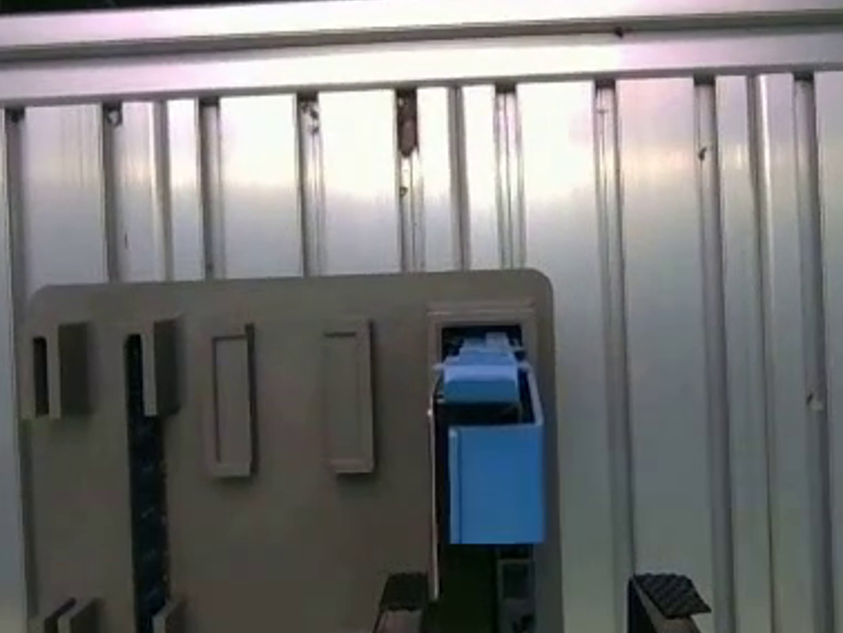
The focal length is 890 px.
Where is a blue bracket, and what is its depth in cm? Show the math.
Location: (487, 382)
Opposite edges: (449, 443), (543, 437)
Apparent span = sqrt((543 - 449)^2 + (443 - 437)^2) = 94 px
Real span: about 2.1 cm
Distance from the camera = focal length * real span / apparent span = 890 * 2.1 / 94 = 19.9 cm
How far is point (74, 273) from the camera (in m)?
0.356
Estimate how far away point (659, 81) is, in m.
0.355
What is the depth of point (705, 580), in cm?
35.3
